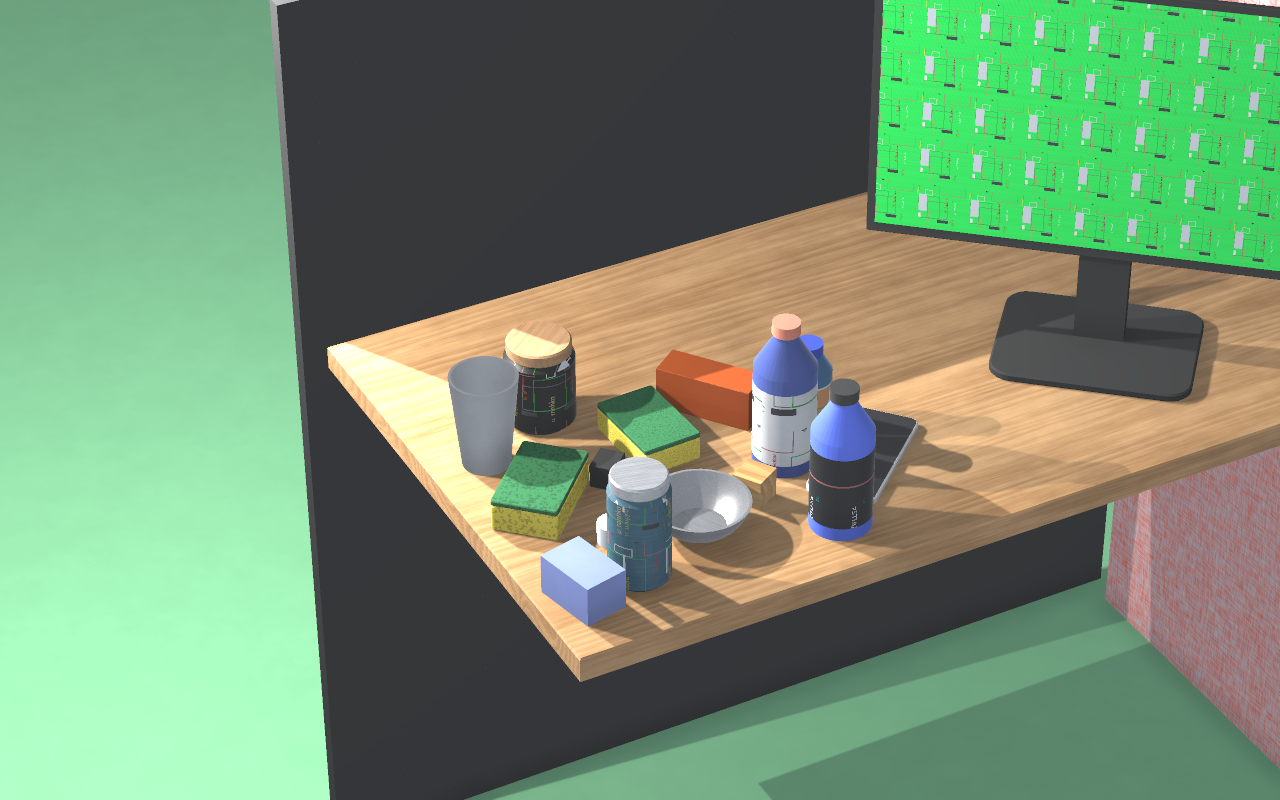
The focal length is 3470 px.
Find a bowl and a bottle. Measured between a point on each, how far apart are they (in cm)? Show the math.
Bowl: at (707, 504), depth: about 356.0 cm
Bottle: at (842, 466), depth: about 346.5 cm
Difference in the image plane: about 13.9 cm
Depth difference = 356.0 - 346.5 = 9.5 cm
Straight-line distance = sqrt(difference in the image plane^2 + depth difference^2) = sqrt(13.9^2 + 9.5^2) = 16.8 cm
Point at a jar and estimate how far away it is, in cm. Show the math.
Location: (640, 522)
Opposite edges: (639, 457), (639, 591)
Size in pixels = 591 - 457 = 134 px
Actual size: about 13.6 cm
Distance = focal length * actual size / size in pixels = 3470 * 13.6 / 134 = 352.2 cm
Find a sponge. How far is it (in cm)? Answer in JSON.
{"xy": [649, 427], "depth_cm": 362.5}
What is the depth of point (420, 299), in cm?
390.6
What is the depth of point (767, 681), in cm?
450.3
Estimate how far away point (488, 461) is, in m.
3.601
